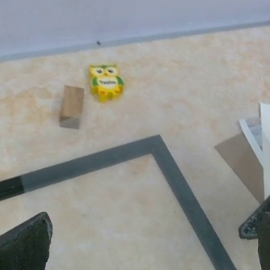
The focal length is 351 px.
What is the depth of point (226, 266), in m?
0.481
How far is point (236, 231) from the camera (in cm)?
51.2
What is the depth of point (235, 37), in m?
0.742
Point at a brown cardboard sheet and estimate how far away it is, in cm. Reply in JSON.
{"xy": [235, 157], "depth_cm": 58.1}
